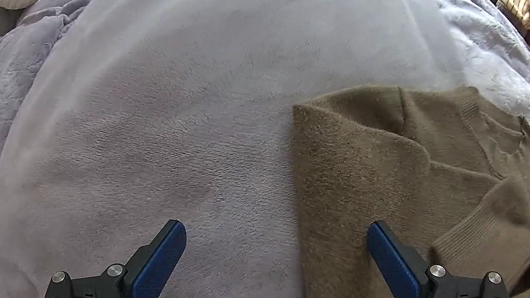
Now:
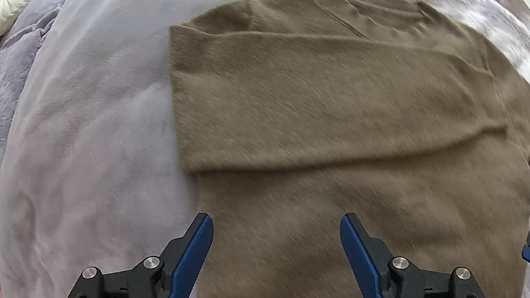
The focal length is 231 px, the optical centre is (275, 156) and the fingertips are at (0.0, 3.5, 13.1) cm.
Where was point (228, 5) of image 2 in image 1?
[378, 92]
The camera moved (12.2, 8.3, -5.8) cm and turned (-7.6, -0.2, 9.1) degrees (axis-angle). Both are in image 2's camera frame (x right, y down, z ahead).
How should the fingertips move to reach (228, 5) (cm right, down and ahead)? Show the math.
In image 1: (378, 92)
Lens distortion: too large to triangulate
Depth ≈ 21.2 cm
Right of the camera ≈ -5.3 cm
Down from the camera ≈ -16.7 cm
Offset = (right, down, depth) - fingertips = (-5.3, -16.7, 21.2) - (0.0, 3.5, 13.1) = (-5.3, -20.2, 8.1) cm
Between the fingers? no
